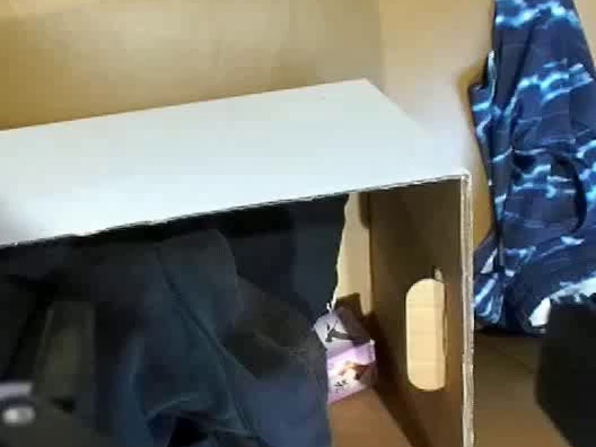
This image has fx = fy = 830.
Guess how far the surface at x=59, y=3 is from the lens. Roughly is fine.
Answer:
720 millimetres.
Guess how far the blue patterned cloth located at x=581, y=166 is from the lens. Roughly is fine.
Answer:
903 millimetres.
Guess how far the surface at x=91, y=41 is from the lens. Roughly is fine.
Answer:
737 millimetres.
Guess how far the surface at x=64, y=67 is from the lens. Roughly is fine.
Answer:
736 millimetres.
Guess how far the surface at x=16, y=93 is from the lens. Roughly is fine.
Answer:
731 millimetres.
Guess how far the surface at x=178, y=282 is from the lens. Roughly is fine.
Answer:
592 millimetres.
